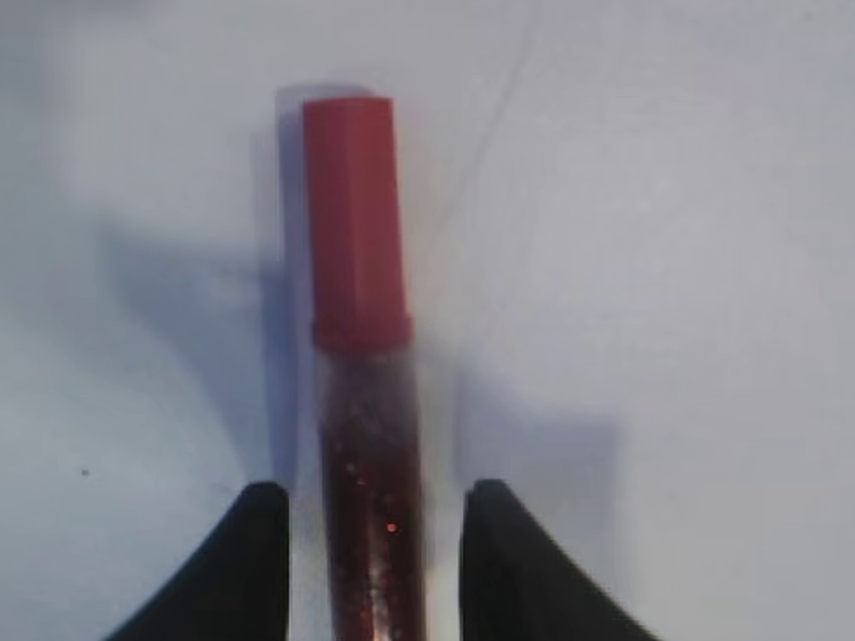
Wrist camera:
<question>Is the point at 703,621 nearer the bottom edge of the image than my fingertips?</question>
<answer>Yes.</answer>
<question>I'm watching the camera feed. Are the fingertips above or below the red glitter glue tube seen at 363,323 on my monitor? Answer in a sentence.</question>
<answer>The fingertips appear below the red glitter glue tube seen at 363,323 in the frame.</answer>
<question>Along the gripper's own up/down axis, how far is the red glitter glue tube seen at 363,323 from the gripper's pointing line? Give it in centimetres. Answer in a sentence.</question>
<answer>According to the wrist camera, the red glitter glue tube seen at 363,323 sits relative to the claw's center line at 3.2 centimeters up.</answer>
